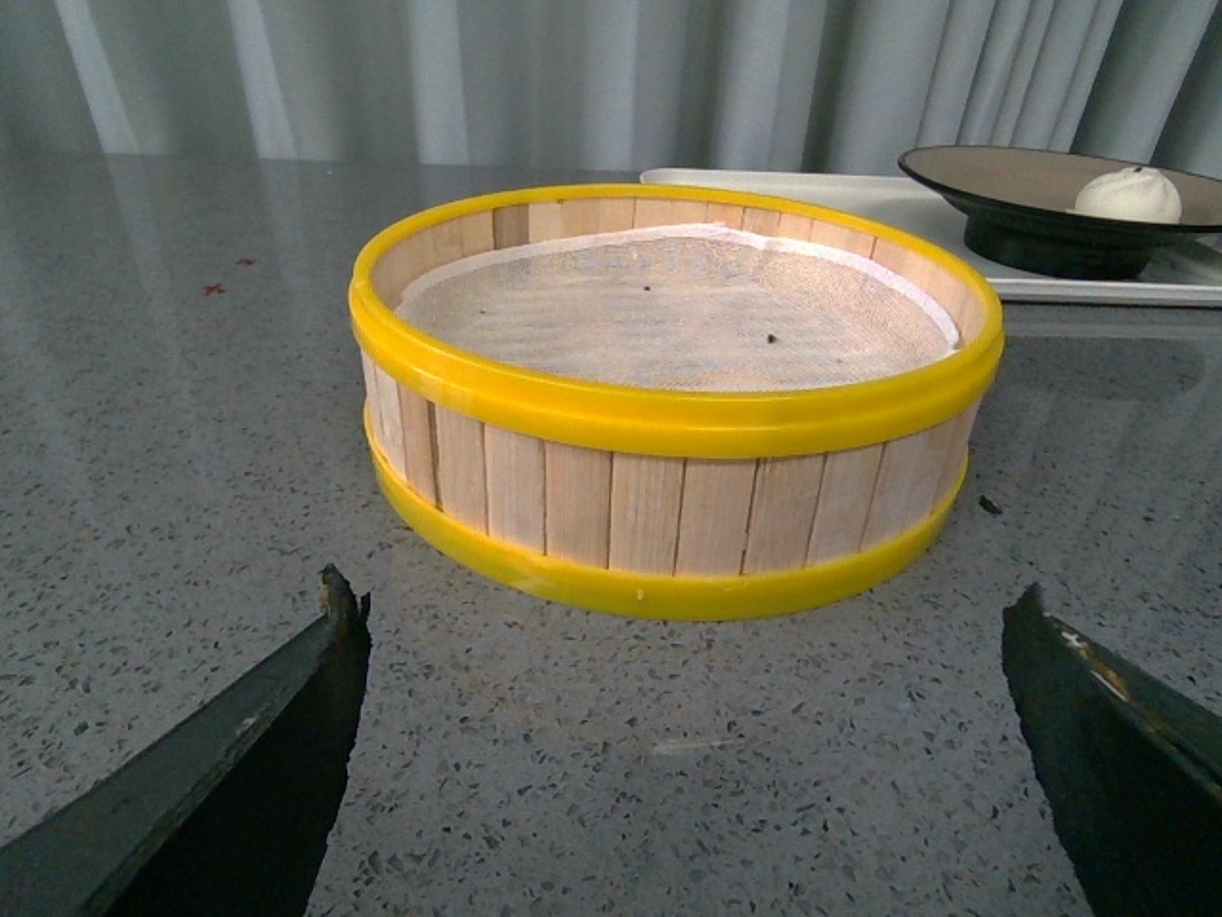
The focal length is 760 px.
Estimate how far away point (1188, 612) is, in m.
0.221
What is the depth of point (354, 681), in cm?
9.3
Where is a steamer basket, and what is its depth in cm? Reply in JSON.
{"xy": [592, 495], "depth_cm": 19.3}
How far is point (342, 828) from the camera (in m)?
0.154
